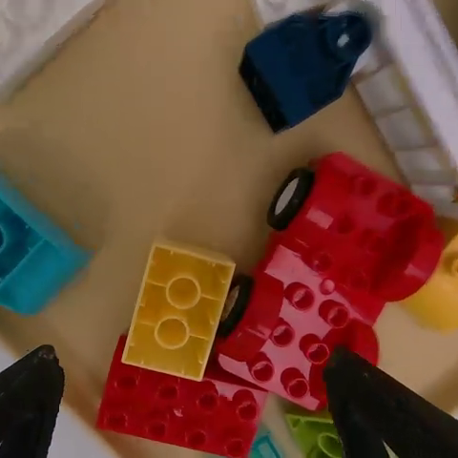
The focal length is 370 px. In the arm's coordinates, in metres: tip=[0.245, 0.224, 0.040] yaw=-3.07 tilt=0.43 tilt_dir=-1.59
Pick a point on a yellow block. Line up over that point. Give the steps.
Yellow block: pixel (186, 279)
Going straight down, the gripper lands at: (186, 319)
Error right in the picture ≈ 0.000 m
Error up in the picture ≈ 0.016 m
Picture right, in the arm's axes = (cos(yaw), sin(yaw)) = (cos(-3.07), sin(-3.07)) = (-0.997, -0.072)
Picture up, in the arm's axes = (-sin(yaw), cos(yaw)) = (0.072, -0.997)
Move = error right × picture right + error up × picture up = 0.000 × (-0.997, -0.072) + 0.016 × (0.072, -0.997) = (0.001, -0.016) m
Target = tip + move = (0.245, 0.224) + (0.001, -0.016) = (0.246, 0.208) m
Length of the move = √(0.001² + (-0.016)²) = 0.016 m
Lined up already (within 0.02 m)? 0.016 < 0.02, so yes
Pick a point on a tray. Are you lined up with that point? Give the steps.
Tray: pixel (137, 138)
Going straight down, the gripper lands at: (186, 319)
Error right in the picture ≈ -0.020 m
Error up in the picture ≈ 0.073 m
Picture right, in the arm's axes = (cos(yaw), sin(yaw)) = (cos(-3.07), sin(-3.07)) = (-0.997, -0.072)
Picture up, in the arm's axes = (-sin(yaw), cos(yaw)) = (0.072, -0.997)
Move = error right × picture right + error up × picture up = -0.020 × (-0.997, -0.072) + 0.073 × (0.072, -0.997) = (0.025, -0.071) m
Target = tip + move = (0.245, 0.224) + (0.025, -0.071) = (0.270, 0.153) m
Length of the move = √(0.025² + (-0.071)²) = 0.075 m
Lined up (within 0.02 m)? 0.075 ≥ 0.02, so no
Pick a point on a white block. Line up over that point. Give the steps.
White block: pixel (0, 40)
Going straight down, the gripper lands at: (186, 319)
Error right in the picture ≈ -0.071 m
Error up in the picture ≈ 0.107 m
Picture right, in the arm's axes = (cos(yaw), sin(yaw)) = (cos(-3.07), sin(-3.07)) = (-0.997, -0.072)
Picture up, in the arm's axes = (-sin(yaw), cos(yaw)) = (0.072, -0.997)
Move = error right × picture right + error up × picture up = -0.071 × (-0.997, -0.072) + 0.107 × (0.072, -0.997) = (0.078, -0.102) m
Target = tip + move = (0.245, 0.224) + (0.078, -0.102) = (0.323, 0.122) m
Length of the move = √(0.078² + (-0.102)²) = 0.128 m
Lined up already (within 0.02 m)? 0.128 ≥ 0.02, so no
